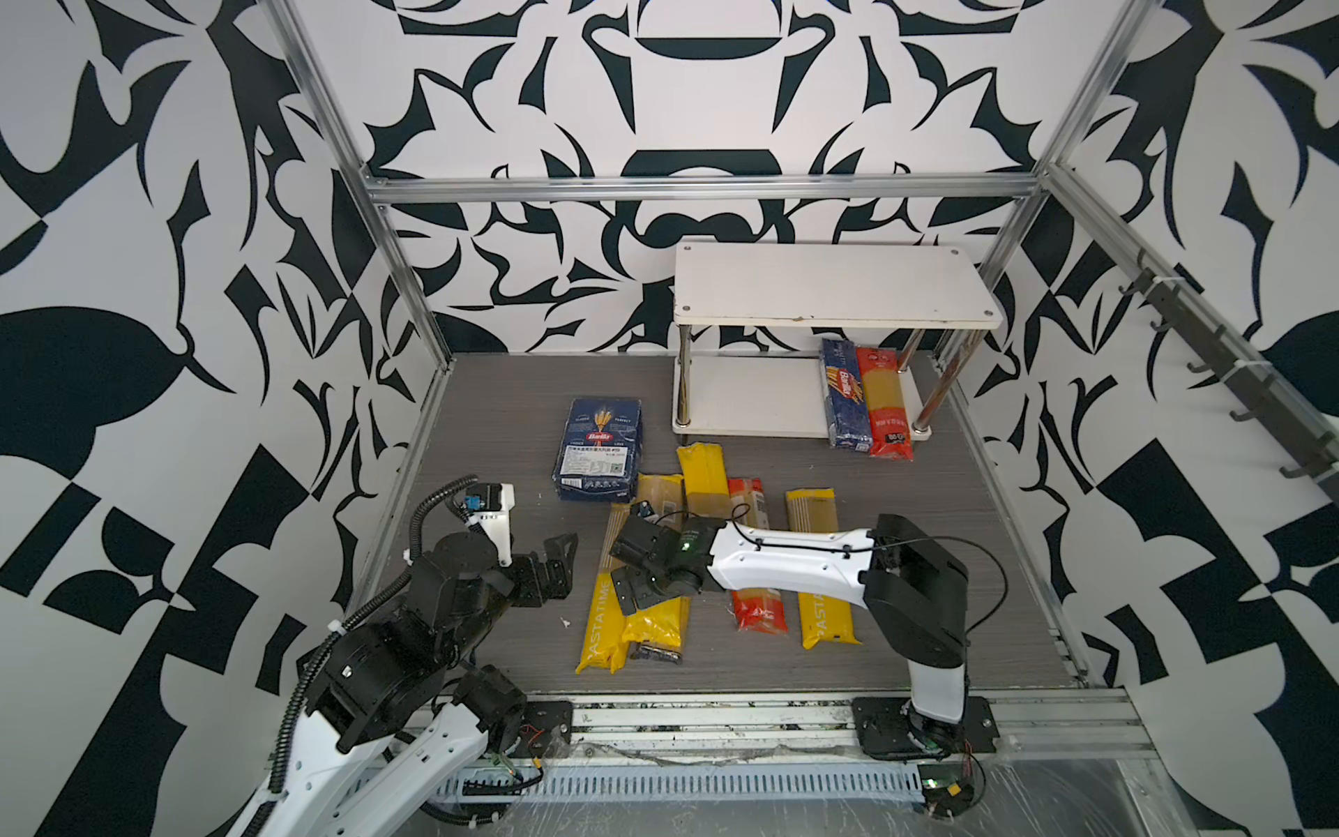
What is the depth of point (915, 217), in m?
1.025
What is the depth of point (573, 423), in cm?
102.3
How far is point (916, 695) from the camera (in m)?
0.626
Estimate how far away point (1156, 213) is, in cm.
73.8
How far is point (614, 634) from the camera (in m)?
0.795
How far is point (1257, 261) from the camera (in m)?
0.610
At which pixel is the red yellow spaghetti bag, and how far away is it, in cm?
(887, 421), 98.4 cm
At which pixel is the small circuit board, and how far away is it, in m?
(952, 785), 0.713 m
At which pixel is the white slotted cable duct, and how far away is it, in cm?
(858, 785), 71.2 cm
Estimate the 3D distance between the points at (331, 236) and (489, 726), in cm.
79.7
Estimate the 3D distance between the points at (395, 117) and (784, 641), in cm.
105.0
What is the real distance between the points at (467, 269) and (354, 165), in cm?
25.8
